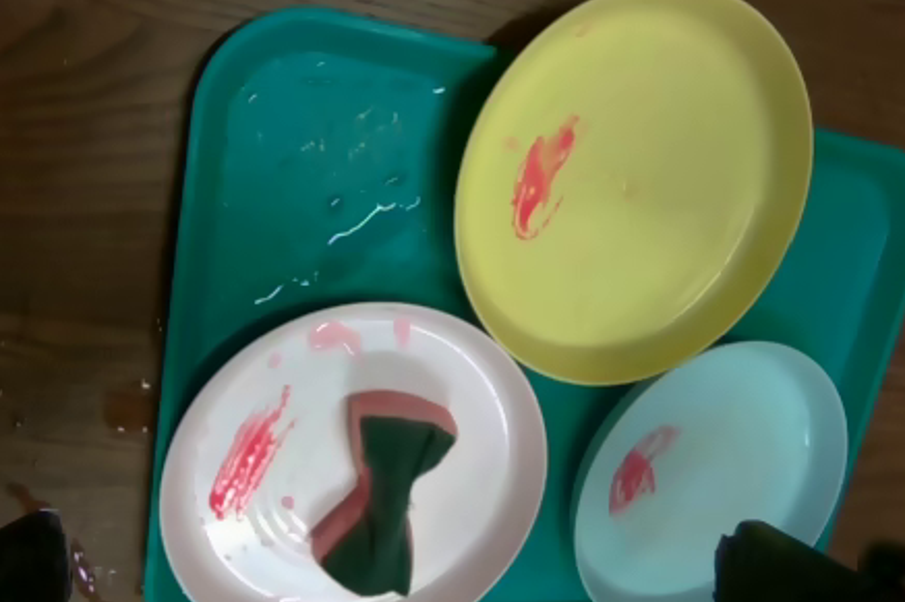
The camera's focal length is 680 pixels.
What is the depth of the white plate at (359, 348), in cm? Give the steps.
Actual size ≈ 18.7 cm
Opposite edges: (162, 482), (543, 482)
Size in the image = 543 - 162 = 381 px
Distance from the camera = focal length * actual size / size in the image = 680 * 18.7 / 381 = 33.4 cm
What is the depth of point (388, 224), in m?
0.31
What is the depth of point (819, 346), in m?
0.41
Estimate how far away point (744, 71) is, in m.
0.31
